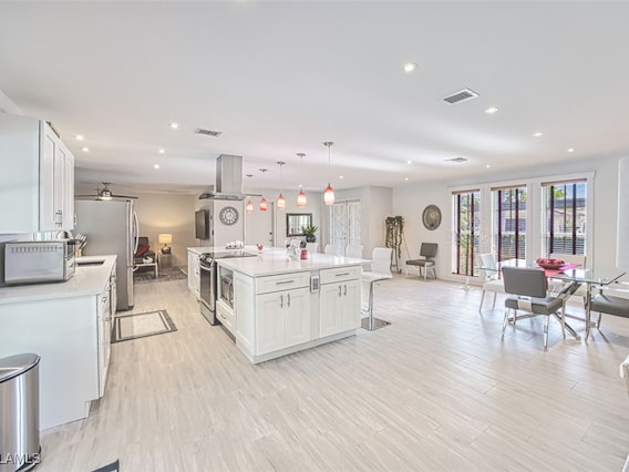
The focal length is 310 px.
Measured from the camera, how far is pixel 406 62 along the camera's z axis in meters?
2.14

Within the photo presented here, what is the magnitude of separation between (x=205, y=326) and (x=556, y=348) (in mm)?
4459

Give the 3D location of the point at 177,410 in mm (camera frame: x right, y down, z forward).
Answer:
(-1070, 1369, 2445)

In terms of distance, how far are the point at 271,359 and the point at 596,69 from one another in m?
3.73

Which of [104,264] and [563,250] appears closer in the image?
[104,264]

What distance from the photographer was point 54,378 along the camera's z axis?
2.27 m

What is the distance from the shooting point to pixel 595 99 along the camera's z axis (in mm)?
2721

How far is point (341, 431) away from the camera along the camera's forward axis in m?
2.18

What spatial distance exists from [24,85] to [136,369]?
8.83 feet

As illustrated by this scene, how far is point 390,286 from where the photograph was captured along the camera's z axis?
23.3 feet

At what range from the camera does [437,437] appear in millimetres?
2116

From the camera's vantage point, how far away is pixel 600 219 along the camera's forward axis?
5.29m

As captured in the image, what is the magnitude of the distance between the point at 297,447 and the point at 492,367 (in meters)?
2.20

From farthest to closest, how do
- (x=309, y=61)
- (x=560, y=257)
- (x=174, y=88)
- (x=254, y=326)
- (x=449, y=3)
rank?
(x=560, y=257)
(x=254, y=326)
(x=174, y=88)
(x=309, y=61)
(x=449, y=3)

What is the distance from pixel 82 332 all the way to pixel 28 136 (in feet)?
4.90

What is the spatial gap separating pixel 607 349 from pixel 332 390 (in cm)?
333

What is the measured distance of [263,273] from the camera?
10.4ft

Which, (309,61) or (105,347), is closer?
(309,61)

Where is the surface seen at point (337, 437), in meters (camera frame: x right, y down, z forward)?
(0.16, 1.38, 2.12)

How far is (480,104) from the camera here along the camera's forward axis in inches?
114

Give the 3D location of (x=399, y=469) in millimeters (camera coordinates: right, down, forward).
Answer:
(509, 1393, 1840)

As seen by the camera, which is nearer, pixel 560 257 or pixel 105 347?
pixel 105 347

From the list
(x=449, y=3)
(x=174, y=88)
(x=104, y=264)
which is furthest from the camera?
(x=104, y=264)
